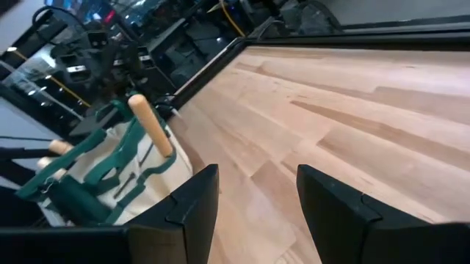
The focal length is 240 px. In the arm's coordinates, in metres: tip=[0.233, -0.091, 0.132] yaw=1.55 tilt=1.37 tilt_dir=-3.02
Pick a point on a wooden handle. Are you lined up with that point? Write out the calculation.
Wooden handle: at (150, 125)
Where the gripper would land, going straight down: below the picture
Gap right in the picture: about -0.134 m
Gap up in the picture: about 0.149 m
Picture right, in the arm's axes = (cos(yaw), sin(yaw)) = (cos(1.55), sin(1.55)) = (0.021, 1.000)
Picture up, in the arm's axes = (-sin(yaw), cos(yaw)) = (-1.000, 0.021)
Move = gap right * picture right + gap up * picture up = -0.134 * (0.021, 1.000) + 0.149 * (-1.000, 0.021) = (-0.152, -0.131) m
Target = tip + move = (0.233, -0.091) + (-0.152, -0.131) = (0.081, -0.222) m
Distance to move = sqrt((-0.152)^2 + (-0.131)^2) = 0.201 m
Lined up (within 0.02 m)? 0.201 >= 0.02, so no
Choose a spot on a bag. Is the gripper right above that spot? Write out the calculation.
Bag: at (103, 176)
Where the gripper would land, going straight down: below the picture
Gap right in the picture: about -0.201 m
Gap up in the picture: about 0.112 m
Picture right, in the arm's axes = (cos(yaw), sin(yaw)) = (cos(1.55), sin(1.55)) = (0.021, 1.000)
Picture up, in the arm's axes = (-sin(yaw), cos(yaw)) = (-1.000, 0.021)
Move = gap right * picture right + gap up * picture up = -0.201 * (0.021, 1.000) + 0.112 * (-1.000, 0.021) = (-0.116, -0.199) m
Target = tip + move = (0.233, -0.091) + (-0.116, -0.199) = (0.117, -0.290) m
Distance to move = sqrt((-0.116)^2 + (-0.199)^2) = 0.230 m
Lined up (within 0.02 m)? 0.230 >= 0.02, so no
